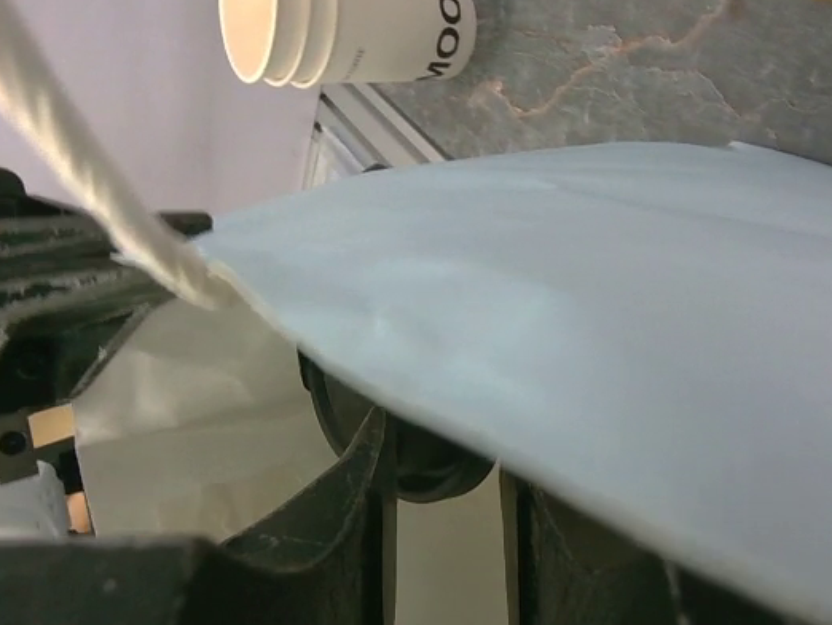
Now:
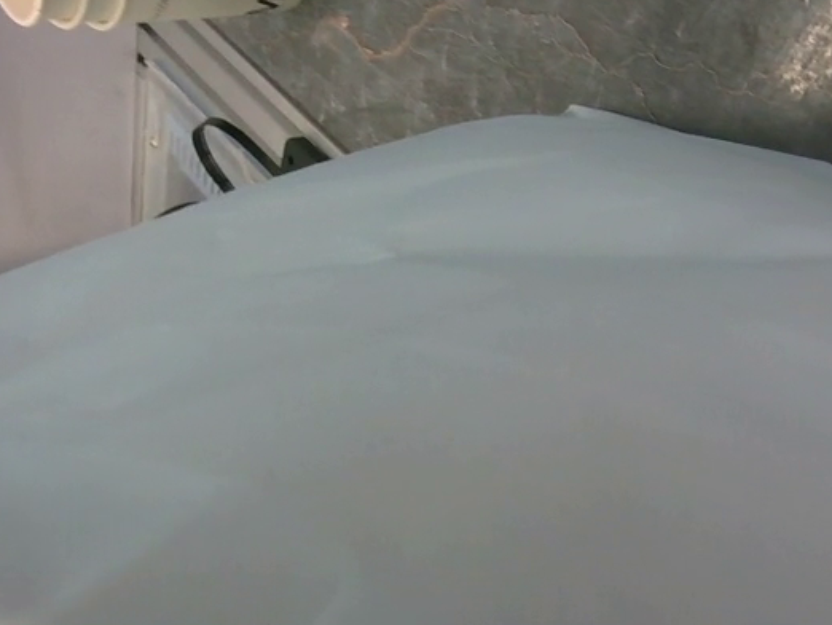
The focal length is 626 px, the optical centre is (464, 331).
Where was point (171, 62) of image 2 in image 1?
[343, 128]
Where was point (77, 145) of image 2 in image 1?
[256, 196]
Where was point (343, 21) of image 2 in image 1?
[498, 85]
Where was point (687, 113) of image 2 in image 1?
[819, 152]
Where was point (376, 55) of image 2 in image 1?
[525, 112]
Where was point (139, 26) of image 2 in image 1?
[320, 98]
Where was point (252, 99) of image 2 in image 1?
[410, 155]
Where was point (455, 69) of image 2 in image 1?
[596, 121]
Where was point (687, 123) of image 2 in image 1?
[819, 161]
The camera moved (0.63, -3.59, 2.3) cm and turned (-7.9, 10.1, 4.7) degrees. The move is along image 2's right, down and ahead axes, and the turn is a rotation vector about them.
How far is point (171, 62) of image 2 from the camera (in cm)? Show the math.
Match in image 1: (343, 128)
Lens distortion: small
With the camera's turn undone = (343, 128) rotated by (7.9, -10.1, -4.7) degrees = (190, 29)
Disparity in y = 29 − 62 = -33 px
Pixels from centre = 29 − 331 = -302 px
Depth = (focal length × move down − pixels from centre × move ahead) / disparity = (626 × (-3.59) − (-302) × 2.3) / (-33) = (-2247.34 − (-694.6)) / (-33) = -1552.74 / (-33) = 47.1 cm
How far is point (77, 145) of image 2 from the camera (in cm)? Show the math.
Match in image 1: (256, 196)
Lens distortion: small
With the camera's turn undone = (256, 196) rotated by (7.9, -10.1, -4.7) degrees = (97, 112)
Disparity in y = 112 − 145 = -33 px
Pixels from centre = 112 − 331 = -219 px
Depth = (focal length × move down − pixels from centre × move ahead) / disparity = (626 × (-3.59) − (-219) × 2.3) / (-33) = (-2247.34 − (-503.7)) / (-33) = -1743.64 / (-33) = 52.8 cm
